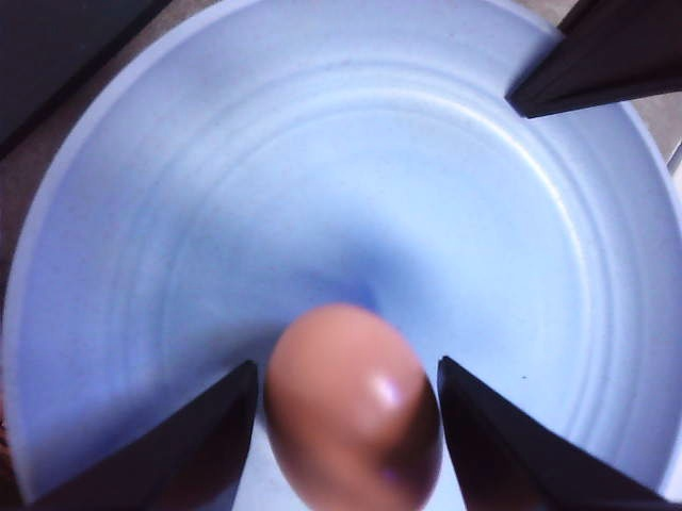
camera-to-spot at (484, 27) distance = 15.8 centimeters
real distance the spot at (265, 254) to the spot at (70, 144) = 6.5 centimeters
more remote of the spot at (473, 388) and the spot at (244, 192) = The spot at (244, 192)
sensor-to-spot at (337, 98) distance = 16.4 centimeters
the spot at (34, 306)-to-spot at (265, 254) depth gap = 4.9 centimeters
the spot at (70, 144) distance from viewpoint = 11.6 centimeters
